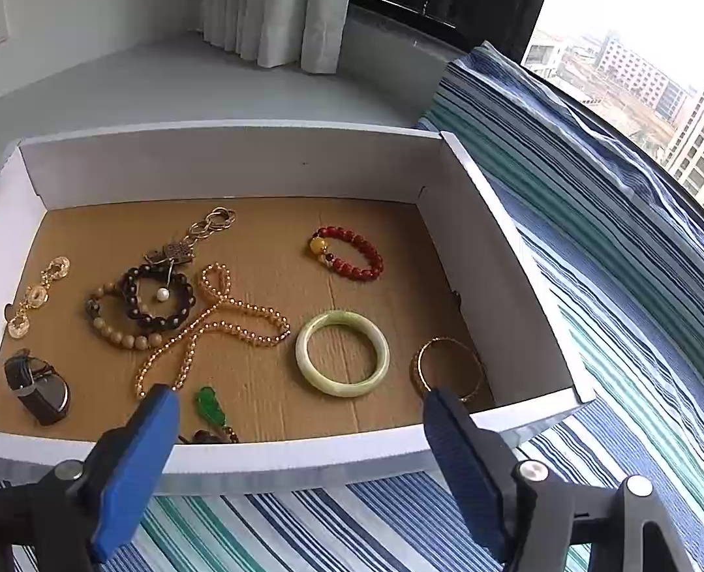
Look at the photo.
Please determine how far apart the surface at x=352, y=314 and the surface at x=327, y=371 are. Reply in plain English.
Between the surface at x=352, y=314 and the surface at x=327, y=371, the distance is 55 mm.
Checking: how far is the surface at x=314, y=190 from the surface at x=128, y=496? Reply in plain English.
The 3D distance between the surface at x=314, y=190 and the surface at x=128, y=496 comes to 395 mm.
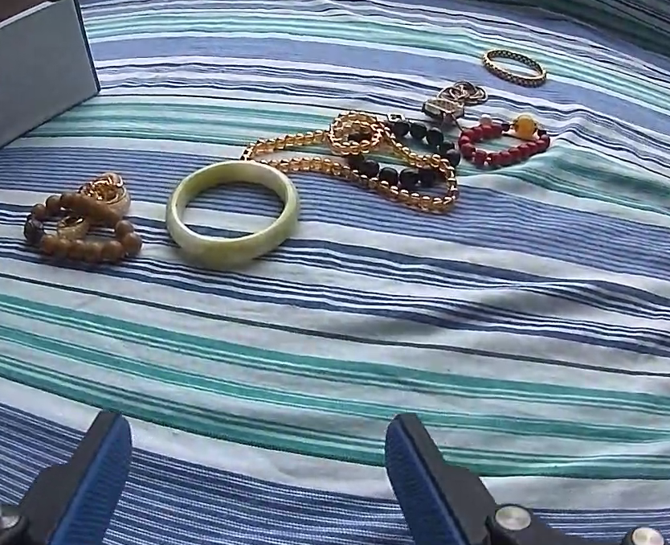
Please determine how far apart the surface at x=524, y=212 and the surface at x=396, y=392 are. Reply in plain English.
Between the surface at x=524, y=212 and the surface at x=396, y=392, the distance is 153 mm.
Checking: how far is the surface at x=609, y=463 from the surface at x=25, y=194? Reply in plain English.
The 3D distance between the surface at x=609, y=463 and the surface at x=25, y=194 comes to 382 mm.
